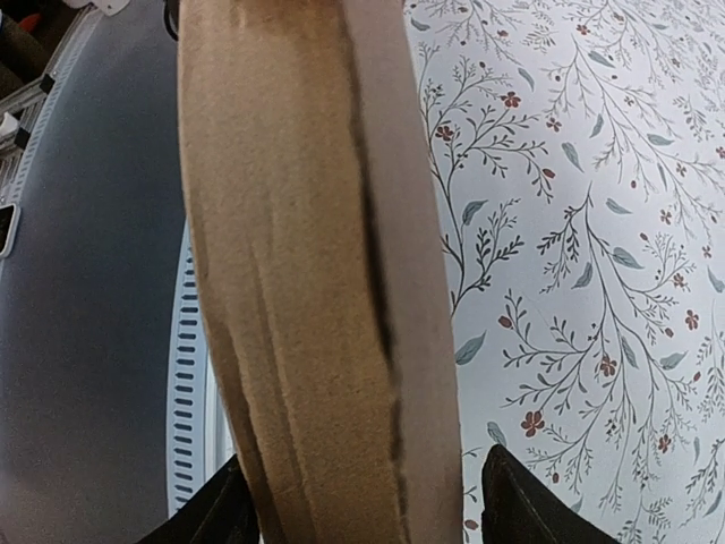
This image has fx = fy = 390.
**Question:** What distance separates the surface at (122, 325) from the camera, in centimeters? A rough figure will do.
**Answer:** 31 centimeters

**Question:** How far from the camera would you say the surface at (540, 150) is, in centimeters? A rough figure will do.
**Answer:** 30 centimeters

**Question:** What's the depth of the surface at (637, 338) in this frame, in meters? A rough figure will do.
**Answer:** 0.25 meters

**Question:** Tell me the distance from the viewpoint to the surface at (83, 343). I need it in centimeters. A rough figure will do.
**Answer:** 31 centimeters

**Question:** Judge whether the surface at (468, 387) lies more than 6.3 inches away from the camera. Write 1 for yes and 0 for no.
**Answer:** 1

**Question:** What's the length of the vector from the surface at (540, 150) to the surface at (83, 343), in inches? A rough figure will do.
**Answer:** 19 inches

